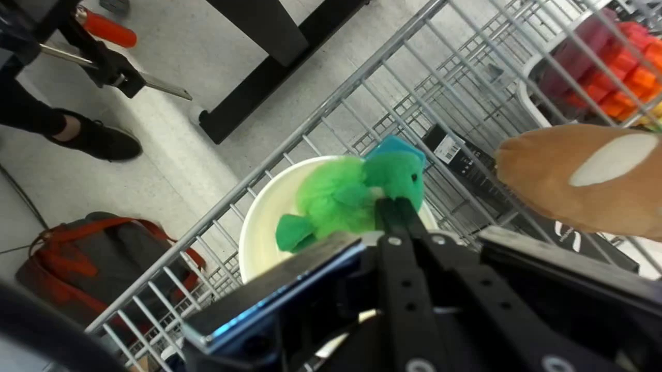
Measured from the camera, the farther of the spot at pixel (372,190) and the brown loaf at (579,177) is the brown loaf at (579,177).
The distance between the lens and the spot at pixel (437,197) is 0.881 m.
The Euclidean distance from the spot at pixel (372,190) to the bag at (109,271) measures 0.960 m.
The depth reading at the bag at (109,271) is 0.924 m.
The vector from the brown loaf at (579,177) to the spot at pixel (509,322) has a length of 0.166 m.
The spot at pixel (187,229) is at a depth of 1.048 m.
